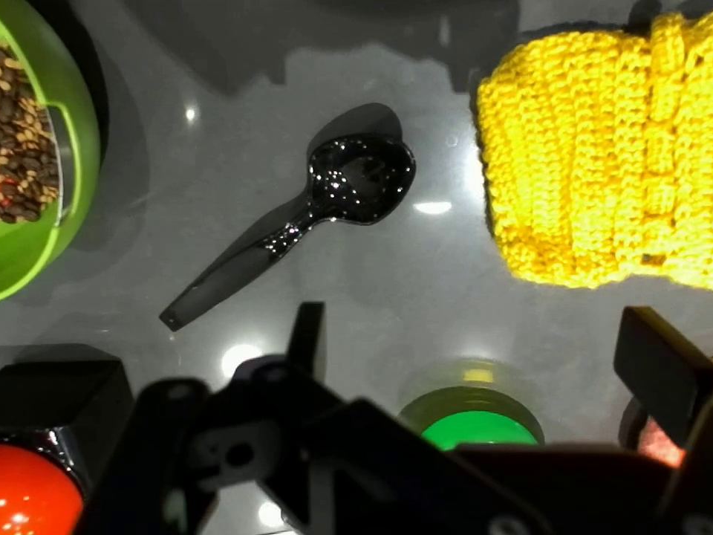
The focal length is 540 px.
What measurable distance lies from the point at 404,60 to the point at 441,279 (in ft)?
0.46

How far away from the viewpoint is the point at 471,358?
38.8 cm

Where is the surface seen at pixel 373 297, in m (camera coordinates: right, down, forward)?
(0.012, 0.021, 0.375)

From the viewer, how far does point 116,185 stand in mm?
362

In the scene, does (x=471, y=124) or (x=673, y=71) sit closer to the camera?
(x=673, y=71)

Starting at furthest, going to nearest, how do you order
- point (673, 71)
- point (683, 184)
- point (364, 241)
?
1. point (364, 241)
2. point (683, 184)
3. point (673, 71)

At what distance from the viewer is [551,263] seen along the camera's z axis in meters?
0.32

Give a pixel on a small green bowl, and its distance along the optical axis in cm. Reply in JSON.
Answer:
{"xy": [478, 430], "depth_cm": 37.8}

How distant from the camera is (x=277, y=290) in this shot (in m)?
0.38

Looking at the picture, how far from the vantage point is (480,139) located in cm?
32.4

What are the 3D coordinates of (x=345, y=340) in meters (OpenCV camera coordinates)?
(-0.008, 0.053, 0.392)

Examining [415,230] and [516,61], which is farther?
[415,230]

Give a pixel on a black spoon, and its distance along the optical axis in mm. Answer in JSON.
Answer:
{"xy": [358, 178], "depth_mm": 322}

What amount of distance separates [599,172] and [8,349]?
43.7cm

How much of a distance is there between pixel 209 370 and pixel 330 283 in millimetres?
122

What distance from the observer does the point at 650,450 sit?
37.0cm

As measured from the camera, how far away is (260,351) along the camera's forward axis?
15.91 inches

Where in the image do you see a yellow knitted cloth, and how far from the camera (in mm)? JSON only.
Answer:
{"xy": [671, 149], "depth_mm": 295}

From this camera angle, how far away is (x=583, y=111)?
0.29 m

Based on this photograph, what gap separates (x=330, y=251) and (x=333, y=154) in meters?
0.07
